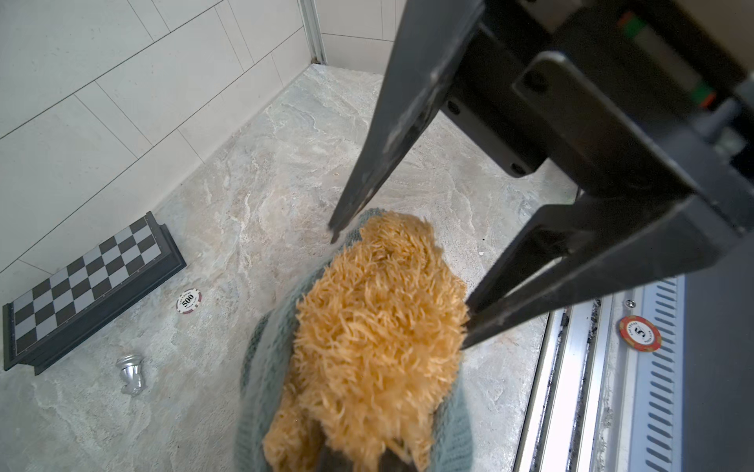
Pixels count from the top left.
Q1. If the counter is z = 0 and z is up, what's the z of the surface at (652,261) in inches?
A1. about 11.4 inches

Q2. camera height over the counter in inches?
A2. about 14.3 inches

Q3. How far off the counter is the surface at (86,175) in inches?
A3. about 4.0 inches

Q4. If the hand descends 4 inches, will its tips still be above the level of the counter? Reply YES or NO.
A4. YES

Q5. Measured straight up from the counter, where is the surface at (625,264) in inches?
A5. about 11.3 inches

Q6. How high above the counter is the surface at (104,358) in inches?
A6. about 0.0 inches

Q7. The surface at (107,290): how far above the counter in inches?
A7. about 1.5 inches

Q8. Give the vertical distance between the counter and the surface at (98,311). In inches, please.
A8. about 1.2 inches

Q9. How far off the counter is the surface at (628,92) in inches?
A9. about 12.5 inches

